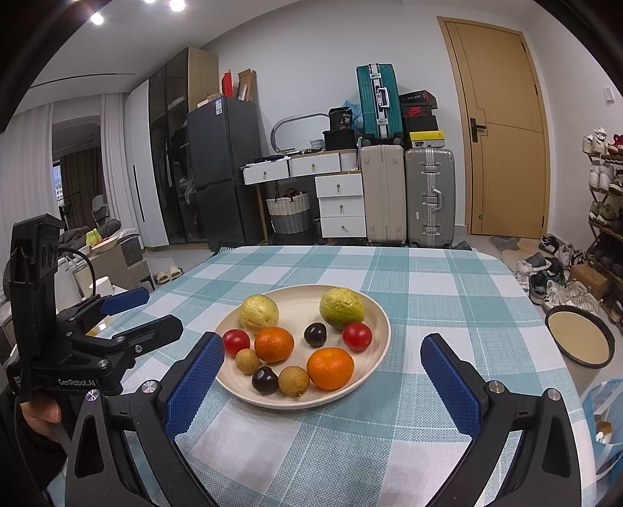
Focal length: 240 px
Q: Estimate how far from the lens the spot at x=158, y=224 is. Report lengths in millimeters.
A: 3121 mm or so.
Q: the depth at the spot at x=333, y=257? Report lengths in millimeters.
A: Roughly 508 mm from the viewpoint.
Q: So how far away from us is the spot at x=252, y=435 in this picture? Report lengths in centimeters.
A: Roughly 15.7 cm from the viewpoint.
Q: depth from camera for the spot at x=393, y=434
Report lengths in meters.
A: Roughly 0.148 m.
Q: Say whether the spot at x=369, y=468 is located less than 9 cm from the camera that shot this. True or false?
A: false
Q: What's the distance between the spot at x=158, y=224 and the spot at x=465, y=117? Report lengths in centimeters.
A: Best guess: 447.8 cm.
